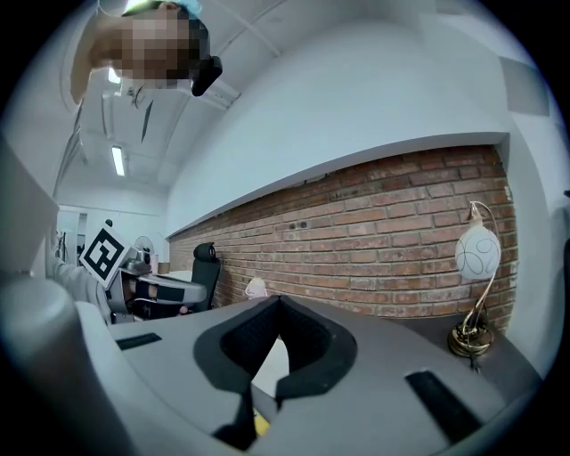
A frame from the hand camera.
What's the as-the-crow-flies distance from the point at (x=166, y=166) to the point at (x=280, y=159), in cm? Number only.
358.1
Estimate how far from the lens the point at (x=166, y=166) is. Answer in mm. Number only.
2520
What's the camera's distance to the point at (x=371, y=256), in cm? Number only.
49.6
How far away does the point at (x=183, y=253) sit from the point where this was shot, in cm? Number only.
211.4
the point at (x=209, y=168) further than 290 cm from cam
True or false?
False
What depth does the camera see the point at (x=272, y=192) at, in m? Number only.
0.865
